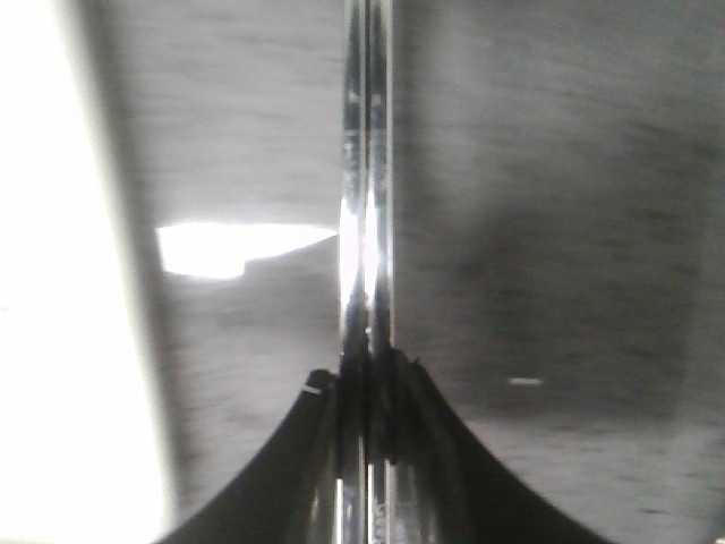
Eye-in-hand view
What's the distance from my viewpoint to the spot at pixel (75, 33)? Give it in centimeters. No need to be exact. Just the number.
13
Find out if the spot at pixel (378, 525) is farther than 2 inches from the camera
Yes
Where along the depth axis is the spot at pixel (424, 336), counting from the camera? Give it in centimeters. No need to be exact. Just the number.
14
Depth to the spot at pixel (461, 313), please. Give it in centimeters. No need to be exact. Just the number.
14
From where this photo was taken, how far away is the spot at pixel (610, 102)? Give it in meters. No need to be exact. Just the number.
0.12
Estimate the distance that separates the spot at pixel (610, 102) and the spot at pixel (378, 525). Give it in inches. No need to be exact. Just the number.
4
